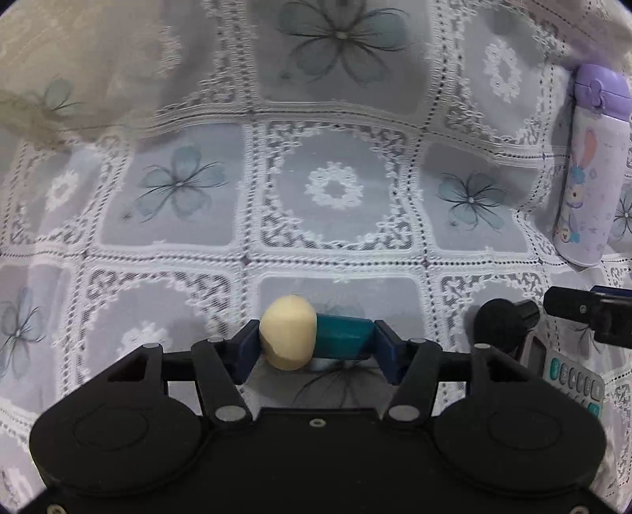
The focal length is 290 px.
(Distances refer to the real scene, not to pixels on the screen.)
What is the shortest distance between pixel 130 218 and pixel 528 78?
316 mm

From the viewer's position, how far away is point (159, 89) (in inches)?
6.49

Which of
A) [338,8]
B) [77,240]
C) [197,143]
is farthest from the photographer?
[197,143]

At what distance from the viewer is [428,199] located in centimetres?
22.6

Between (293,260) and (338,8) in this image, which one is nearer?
(338,8)

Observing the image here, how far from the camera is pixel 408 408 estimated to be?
0.061m

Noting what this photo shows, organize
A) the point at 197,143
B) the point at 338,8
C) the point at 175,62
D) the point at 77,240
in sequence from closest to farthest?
the point at 338,8 < the point at 175,62 < the point at 77,240 < the point at 197,143

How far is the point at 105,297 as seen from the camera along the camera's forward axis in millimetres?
157

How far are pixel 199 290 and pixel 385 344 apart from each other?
0.116 m

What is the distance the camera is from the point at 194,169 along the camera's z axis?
0.683ft

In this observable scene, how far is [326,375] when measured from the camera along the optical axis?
0.161 meters

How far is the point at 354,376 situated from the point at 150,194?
7.55 inches

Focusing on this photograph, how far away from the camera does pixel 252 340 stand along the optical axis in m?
0.124

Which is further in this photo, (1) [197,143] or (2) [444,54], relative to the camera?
(1) [197,143]

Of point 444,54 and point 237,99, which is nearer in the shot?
point 444,54

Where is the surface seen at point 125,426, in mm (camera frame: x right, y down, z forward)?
(-43, 37, 47)

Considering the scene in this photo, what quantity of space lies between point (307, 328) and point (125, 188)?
0.603ft

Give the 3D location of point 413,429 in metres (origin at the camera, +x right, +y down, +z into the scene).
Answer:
(0.021, 0.037, 0.054)

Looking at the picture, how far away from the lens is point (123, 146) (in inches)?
8.03

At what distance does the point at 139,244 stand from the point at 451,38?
9.47 inches

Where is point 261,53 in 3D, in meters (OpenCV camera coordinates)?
(-0.035, -0.124, 0.145)

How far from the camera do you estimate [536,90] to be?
15.3cm

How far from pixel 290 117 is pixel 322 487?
0.689ft
